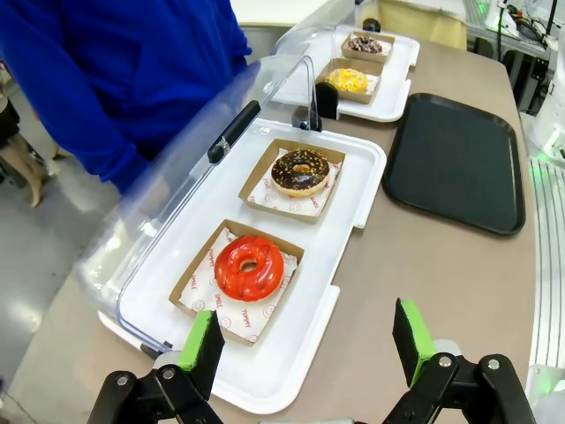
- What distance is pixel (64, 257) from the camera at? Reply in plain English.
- 1.647 m, roughly.
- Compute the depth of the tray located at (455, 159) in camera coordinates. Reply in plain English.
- I'd estimate 0.538 m.
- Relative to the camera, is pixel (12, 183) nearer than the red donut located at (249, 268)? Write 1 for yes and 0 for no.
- 0
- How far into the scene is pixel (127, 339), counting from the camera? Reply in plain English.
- Estimated at 0.374 m.
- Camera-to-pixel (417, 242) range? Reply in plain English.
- Depth: 0.445 m.
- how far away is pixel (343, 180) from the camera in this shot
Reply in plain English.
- The camera is 0.522 m from pixel (343, 180).
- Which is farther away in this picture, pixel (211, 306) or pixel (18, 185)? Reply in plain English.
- My answer is pixel (18, 185).
